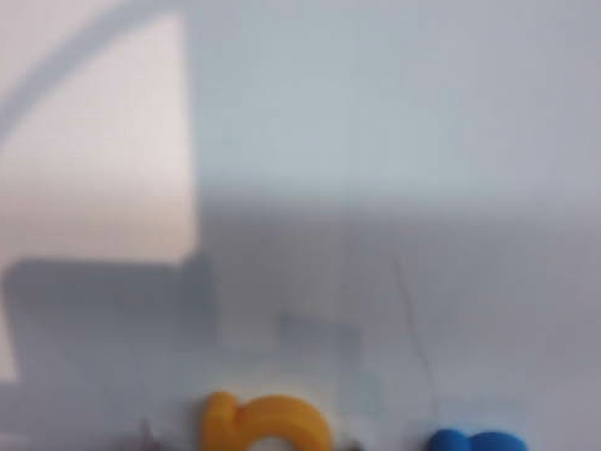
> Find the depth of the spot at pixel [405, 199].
83 millimeters
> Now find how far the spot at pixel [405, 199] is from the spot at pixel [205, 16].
38 millimeters
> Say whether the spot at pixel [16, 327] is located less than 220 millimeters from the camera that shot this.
yes
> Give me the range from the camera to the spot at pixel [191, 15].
77 millimeters
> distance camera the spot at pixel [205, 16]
77 millimeters
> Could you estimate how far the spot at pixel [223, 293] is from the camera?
91 millimeters
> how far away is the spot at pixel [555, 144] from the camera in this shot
79 millimeters
